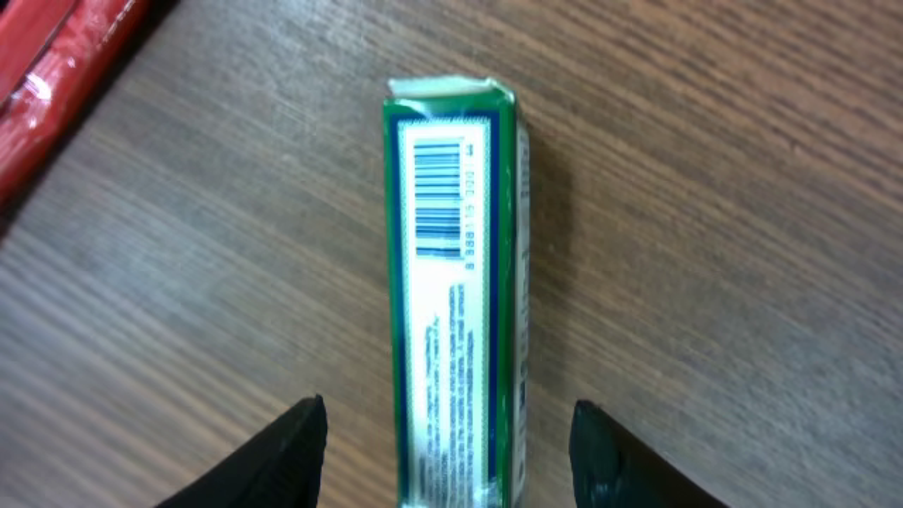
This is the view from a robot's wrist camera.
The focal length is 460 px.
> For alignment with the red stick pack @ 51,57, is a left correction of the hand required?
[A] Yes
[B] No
[A]
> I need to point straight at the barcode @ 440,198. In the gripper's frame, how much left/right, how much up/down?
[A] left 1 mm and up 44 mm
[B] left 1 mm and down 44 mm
[A]
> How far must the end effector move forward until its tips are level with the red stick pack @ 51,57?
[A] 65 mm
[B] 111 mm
[A]
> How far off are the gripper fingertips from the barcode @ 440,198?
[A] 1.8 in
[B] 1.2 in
[A]
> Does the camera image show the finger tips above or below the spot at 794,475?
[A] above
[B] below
[A]
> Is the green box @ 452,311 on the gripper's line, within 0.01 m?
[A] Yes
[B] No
[B]
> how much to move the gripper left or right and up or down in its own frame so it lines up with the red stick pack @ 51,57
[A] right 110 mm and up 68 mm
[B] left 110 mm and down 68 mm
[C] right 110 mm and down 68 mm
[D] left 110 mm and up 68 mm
[D]
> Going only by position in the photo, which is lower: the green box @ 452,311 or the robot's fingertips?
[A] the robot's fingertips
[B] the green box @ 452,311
[A]
